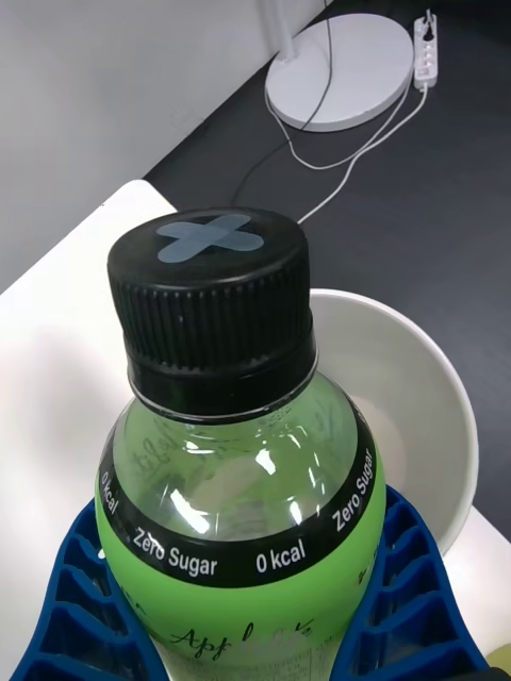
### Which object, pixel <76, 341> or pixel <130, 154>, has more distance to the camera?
Pixel <130, 154>.

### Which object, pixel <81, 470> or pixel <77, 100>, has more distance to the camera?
Pixel <77, 100>.

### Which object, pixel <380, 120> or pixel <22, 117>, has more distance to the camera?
Pixel <380, 120>.

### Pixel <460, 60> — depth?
1.52 m.

